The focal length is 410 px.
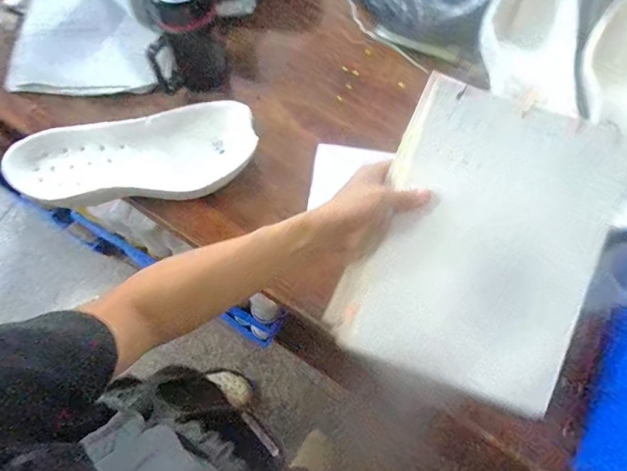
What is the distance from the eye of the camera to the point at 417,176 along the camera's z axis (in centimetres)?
43.7

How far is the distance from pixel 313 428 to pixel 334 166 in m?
0.991

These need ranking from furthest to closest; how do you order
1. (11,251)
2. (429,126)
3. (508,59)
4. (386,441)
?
(11,251)
(386,441)
(508,59)
(429,126)

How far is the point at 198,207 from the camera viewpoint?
524 millimetres

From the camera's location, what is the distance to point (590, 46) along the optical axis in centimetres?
54.5

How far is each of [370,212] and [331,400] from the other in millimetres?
1044

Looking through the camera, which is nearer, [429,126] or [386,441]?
[429,126]

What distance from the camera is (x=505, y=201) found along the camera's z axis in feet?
1.451

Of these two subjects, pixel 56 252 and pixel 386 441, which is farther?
pixel 56 252

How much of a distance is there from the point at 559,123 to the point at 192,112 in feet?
1.367

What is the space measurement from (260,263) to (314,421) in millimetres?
1045

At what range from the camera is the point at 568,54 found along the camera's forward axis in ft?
1.843

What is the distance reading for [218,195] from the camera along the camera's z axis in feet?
1.729

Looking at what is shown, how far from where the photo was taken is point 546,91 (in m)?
0.549

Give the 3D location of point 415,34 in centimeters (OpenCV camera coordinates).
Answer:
(14.7, -29.2, 61.4)

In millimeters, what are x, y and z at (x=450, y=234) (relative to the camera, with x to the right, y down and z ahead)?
(144, -1, 449)

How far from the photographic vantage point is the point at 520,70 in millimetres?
560

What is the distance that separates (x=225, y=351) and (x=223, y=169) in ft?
3.042

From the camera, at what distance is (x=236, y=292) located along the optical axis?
16.06 inches

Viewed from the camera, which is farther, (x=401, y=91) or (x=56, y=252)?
(x=56, y=252)

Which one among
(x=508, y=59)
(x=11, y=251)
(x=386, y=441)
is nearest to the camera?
(x=508, y=59)

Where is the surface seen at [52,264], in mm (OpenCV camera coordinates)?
(-912, 103, 1394)

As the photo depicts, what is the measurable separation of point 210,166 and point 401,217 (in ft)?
0.824
